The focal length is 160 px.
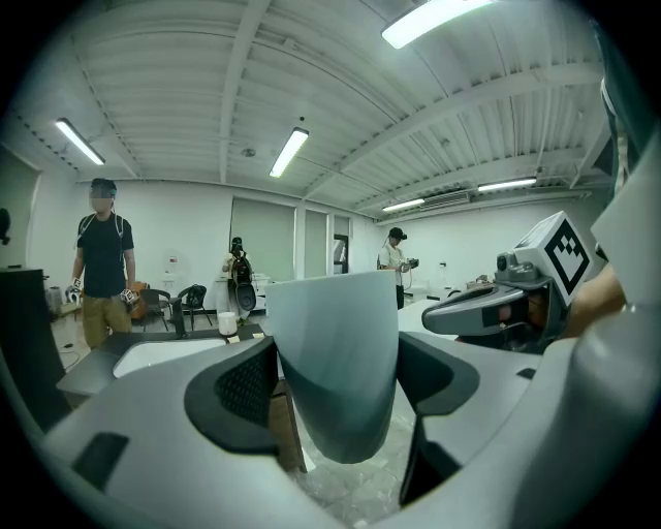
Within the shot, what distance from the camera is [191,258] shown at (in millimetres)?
2434

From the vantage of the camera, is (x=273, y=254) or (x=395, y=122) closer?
(x=395, y=122)

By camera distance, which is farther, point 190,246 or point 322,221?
point 322,221

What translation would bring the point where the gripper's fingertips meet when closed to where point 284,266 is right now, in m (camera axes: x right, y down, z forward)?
(-1.177, 0.046, 3.601)

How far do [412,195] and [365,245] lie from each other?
2143 mm

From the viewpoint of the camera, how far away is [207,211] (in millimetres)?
2593

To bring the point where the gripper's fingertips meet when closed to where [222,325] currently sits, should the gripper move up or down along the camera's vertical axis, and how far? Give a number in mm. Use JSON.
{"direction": "down", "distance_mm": 243}

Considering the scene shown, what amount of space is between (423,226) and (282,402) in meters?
5.062

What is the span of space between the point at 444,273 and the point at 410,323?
3.586 m

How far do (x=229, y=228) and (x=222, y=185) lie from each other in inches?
38.61

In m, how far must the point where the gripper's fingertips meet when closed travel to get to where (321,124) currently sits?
2.382

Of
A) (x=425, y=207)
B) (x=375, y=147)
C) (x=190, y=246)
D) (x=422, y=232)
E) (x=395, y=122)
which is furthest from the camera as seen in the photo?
(x=422, y=232)

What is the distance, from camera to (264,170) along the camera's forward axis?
267.8 centimetres

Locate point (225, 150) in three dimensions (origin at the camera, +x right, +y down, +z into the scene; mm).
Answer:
(-1560, -1635, 1724)

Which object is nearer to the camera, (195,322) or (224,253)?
(195,322)

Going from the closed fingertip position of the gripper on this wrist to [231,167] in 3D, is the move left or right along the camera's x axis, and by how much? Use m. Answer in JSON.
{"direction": "left", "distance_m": 1.927}

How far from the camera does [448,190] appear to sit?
3071 millimetres

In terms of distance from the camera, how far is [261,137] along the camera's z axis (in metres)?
1.783

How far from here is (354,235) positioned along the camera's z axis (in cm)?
489.1

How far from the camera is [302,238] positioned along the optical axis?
152.30 inches

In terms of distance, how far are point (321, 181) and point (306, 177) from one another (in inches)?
14.20

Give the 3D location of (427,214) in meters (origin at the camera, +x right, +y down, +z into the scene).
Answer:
(2.643, -1.333, 3.873)

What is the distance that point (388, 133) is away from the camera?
1.618 m

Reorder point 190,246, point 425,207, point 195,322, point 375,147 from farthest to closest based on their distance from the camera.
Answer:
point 425,207 → point 190,246 → point 195,322 → point 375,147

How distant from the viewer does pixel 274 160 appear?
2372 mm

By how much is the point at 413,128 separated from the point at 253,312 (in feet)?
13.194

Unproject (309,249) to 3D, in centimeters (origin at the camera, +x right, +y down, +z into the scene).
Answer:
(-61.0, -33.1, 407.5)
